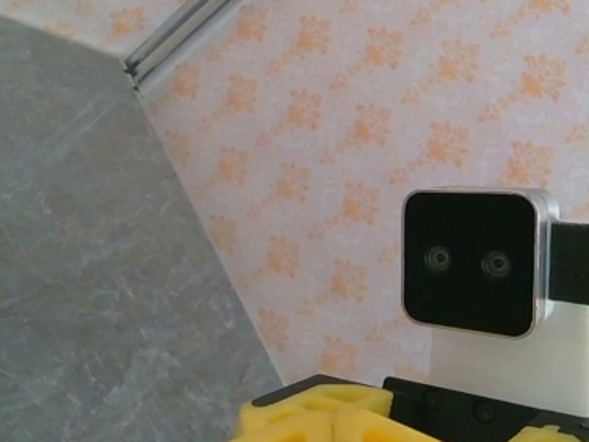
**Does the point at [262, 196] or the point at [470, 267] sit farther from the camera?**
The point at [262, 196].

**Can you measure the point at [580, 254] to the point at [135, 397]?**
16.6 inches.

**Can you tell how far the point at [231, 362] is from the camera?**
25.0 inches.

**Camera-to-point at [267, 166] range?**
31.5 inches.

**What depth does the camera see the point at [580, 254] at?**
6.4 inches.

